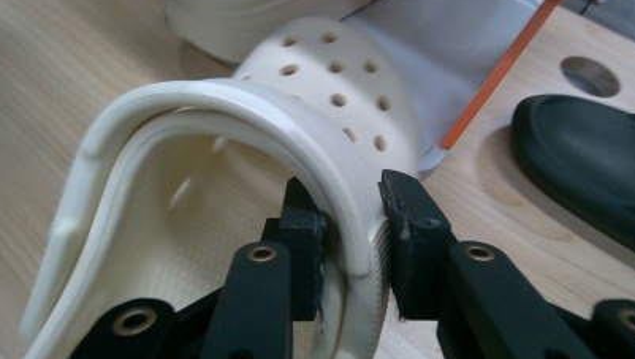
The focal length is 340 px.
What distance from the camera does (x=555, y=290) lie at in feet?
0.59

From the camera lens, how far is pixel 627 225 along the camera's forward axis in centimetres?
18.7

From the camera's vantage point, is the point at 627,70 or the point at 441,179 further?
the point at 627,70

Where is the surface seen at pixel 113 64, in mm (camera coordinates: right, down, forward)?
(-140, -79, 237)

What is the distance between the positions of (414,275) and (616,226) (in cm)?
18.7

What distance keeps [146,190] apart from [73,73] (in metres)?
0.17

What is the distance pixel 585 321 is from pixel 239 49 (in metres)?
0.21

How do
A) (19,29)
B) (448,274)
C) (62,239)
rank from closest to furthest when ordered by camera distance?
1. (448,274)
2. (62,239)
3. (19,29)

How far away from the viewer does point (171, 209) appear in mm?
149

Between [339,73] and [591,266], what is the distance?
0.18 metres

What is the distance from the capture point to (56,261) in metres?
0.10

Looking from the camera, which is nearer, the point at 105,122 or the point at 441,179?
the point at 105,122

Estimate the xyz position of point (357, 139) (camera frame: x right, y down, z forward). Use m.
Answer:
(0.014, -0.014, 0.121)

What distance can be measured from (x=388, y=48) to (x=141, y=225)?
21.6 cm

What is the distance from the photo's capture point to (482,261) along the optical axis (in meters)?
0.07

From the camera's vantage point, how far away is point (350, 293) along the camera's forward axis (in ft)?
0.27

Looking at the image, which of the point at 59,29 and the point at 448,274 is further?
the point at 59,29

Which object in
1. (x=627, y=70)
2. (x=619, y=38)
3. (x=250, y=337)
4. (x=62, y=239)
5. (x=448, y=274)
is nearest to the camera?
(x=250, y=337)

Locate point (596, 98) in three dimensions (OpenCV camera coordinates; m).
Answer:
(0.222, -0.064, 0.269)

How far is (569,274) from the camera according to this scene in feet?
0.61

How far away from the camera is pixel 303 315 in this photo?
0.254 feet

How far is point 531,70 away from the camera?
0.921ft

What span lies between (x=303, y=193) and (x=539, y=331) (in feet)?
0.19
